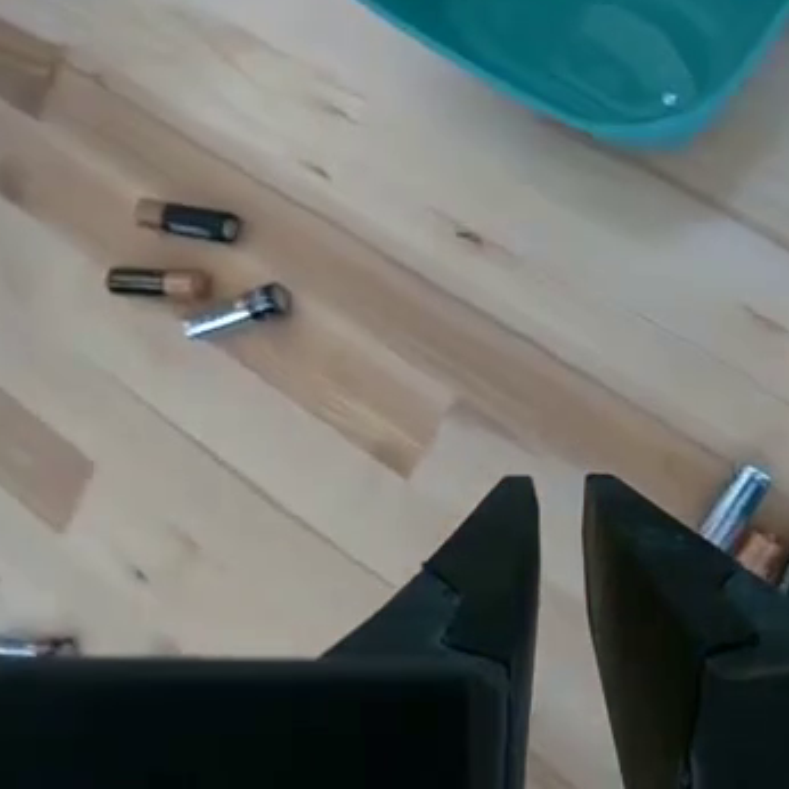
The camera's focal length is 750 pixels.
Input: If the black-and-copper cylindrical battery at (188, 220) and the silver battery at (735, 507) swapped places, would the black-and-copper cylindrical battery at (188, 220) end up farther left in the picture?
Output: No
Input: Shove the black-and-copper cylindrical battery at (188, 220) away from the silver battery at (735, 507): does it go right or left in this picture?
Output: Left
